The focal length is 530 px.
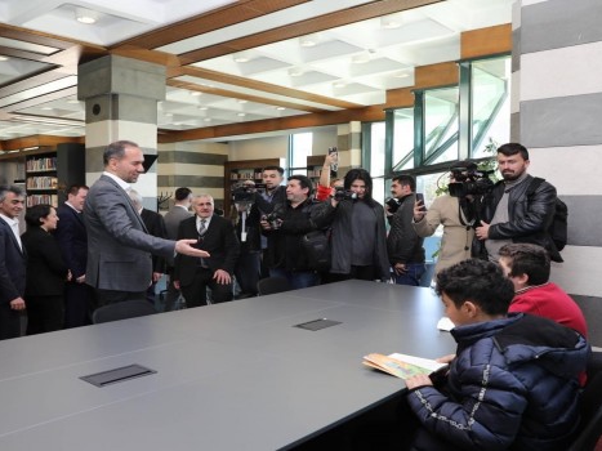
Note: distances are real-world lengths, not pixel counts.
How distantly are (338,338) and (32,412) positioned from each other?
1340 millimetres

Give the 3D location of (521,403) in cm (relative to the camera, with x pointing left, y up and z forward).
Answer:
(-62, -51, 155)

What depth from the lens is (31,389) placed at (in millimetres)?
1655

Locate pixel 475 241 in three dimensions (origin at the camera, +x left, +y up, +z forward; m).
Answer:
(-1.24, -0.11, 3.88)

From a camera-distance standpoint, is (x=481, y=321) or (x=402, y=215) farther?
(x=402, y=215)

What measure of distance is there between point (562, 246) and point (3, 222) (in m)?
3.86

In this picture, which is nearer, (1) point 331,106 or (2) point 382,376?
(2) point 382,376

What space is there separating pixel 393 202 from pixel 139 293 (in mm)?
2868

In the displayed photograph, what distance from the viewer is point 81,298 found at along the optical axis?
14.7 feet

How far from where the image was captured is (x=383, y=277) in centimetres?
460

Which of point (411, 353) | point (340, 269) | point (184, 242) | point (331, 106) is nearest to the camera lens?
point (411, 353)

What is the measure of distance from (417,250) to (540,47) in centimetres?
201

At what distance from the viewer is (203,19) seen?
5432 mm

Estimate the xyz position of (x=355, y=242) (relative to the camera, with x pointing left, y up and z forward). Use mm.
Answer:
(-449, -145, 4478)

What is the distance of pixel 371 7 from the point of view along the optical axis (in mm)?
5123

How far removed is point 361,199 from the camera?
4.55 metres

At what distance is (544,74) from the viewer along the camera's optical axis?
13.1ft

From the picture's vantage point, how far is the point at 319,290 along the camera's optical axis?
12.3 ft

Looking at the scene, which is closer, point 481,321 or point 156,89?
point 481,321

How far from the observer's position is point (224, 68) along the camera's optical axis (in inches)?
315

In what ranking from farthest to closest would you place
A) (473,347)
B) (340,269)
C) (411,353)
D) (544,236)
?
(340,269)
(544,236)
(411,353)
(473,347)

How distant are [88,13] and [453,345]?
517cm

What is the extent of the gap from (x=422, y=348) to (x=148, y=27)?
4942mm
